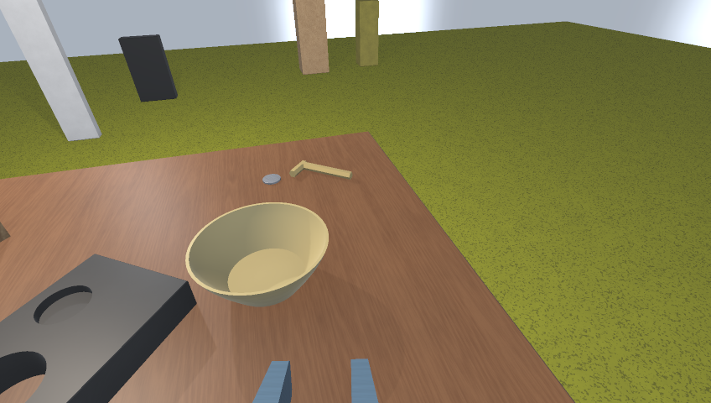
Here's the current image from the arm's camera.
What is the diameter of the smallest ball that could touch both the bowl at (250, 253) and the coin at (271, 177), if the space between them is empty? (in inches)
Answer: About 4 in
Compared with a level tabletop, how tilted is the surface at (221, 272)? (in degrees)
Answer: About 56°
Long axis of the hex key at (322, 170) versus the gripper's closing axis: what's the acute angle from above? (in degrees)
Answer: About 26°
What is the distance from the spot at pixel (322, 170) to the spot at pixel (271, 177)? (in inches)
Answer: About 2 in
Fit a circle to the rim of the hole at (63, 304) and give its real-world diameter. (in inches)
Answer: About 1 in
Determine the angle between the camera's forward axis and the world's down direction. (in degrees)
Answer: About 56°
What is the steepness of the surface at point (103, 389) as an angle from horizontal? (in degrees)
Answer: About 90°
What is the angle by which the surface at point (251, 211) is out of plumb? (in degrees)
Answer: About 24°
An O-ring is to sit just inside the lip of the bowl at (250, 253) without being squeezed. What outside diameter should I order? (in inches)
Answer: About 4 in
